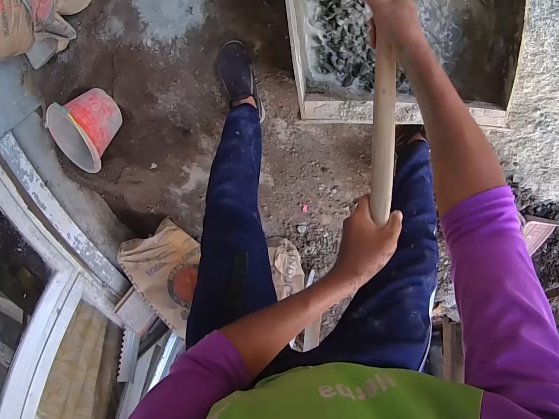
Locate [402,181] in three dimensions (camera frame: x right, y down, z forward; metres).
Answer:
(0.346, -0.076, 0.802)

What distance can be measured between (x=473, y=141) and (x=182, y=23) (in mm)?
833

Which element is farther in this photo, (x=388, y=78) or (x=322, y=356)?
(x=322, y=356)

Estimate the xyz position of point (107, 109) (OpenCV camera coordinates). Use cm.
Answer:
(-59.5, -32.6, 87.1)

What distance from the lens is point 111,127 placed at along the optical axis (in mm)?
899

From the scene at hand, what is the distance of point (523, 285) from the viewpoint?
20.4 cm

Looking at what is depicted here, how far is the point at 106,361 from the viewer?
1.200 metres

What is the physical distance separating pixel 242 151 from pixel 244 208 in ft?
0.559

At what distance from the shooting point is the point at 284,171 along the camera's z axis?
1.072 meters

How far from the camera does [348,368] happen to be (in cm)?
27.5

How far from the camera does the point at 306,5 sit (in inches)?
21.94

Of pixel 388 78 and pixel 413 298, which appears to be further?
pixel 413 298

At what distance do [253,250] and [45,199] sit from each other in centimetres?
99.5

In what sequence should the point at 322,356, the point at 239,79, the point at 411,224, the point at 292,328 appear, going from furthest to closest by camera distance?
the point at 239,79, the point at 411,224, the point at 322,356, the point at 292,328

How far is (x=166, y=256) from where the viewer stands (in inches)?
51.91

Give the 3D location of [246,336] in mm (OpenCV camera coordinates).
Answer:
(-45, 165, 368)

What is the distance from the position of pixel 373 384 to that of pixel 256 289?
32.7 cm

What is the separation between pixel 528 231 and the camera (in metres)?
1.005

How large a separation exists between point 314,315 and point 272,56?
2.288 feet

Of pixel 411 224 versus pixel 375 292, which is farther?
pixel 411 224

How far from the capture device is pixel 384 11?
1.083ft

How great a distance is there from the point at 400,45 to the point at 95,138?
91.2 centimetres

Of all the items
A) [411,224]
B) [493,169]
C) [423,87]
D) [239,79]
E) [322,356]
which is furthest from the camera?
[239,79]
